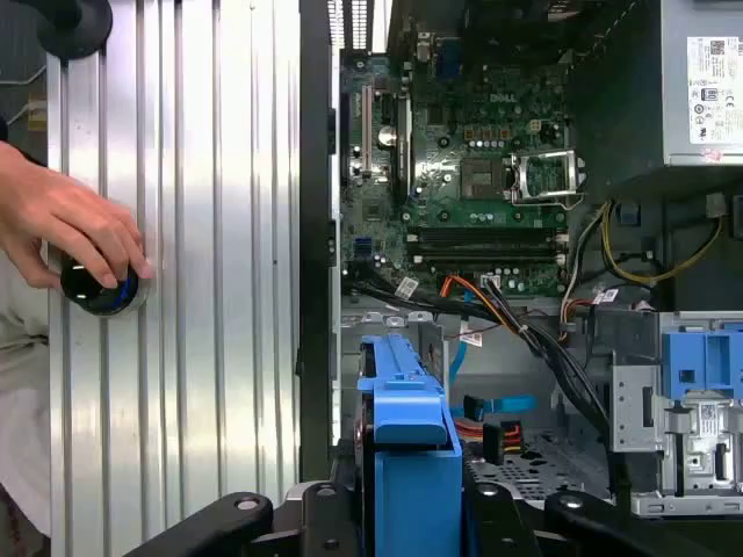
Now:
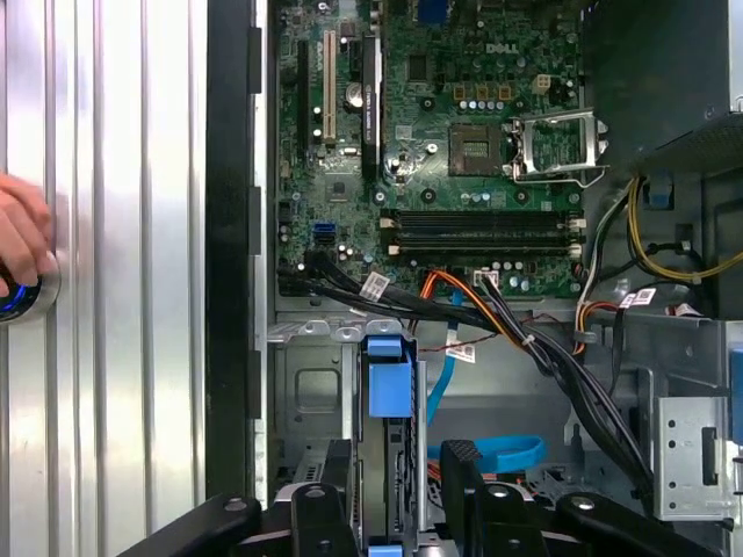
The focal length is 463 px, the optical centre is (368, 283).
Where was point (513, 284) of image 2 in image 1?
[512, 286]
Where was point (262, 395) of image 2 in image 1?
[337, 363]
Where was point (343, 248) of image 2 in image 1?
[377, 258]
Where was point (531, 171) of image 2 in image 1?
[525, 196]
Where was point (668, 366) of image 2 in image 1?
[624, 347]
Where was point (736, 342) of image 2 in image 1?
[666, 327]
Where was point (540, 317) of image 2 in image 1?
[533, 311]
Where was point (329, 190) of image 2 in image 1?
[365, 212]
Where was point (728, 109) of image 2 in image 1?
[663, 162]
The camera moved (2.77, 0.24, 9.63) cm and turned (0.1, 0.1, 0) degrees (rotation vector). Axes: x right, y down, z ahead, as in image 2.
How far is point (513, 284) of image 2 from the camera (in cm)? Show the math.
Same point in image 1: (512, 286)
Lens distortion: small
Without the rotation = (512, 286) rotated by (-0.1, -0.1, 0) degrees = (511, 287)
Disparity in y = 287 - 284 = 3 px, too small to triangulate
Depth by eye ≈ 35.9 cm
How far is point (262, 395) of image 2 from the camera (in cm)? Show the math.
Same point in image 1: (337, 363)
Lens distortion: small
Without the rotation = (337, 363) rotated by (-0.1, -0.1, 0) degrees = (336, 364)
Disparity in x = 336 - 262 = 74 px
Pixels from centre = 336 - 368 = -32 px
Depth = (focal length · move right - pixels from centre · move ahead) / disparity = (463 · 2.77 - (-32) · 9.63) / 74 = (1282.51 - (-308.16)) / 74 = 1590.67 / 74 = 21.5 cm
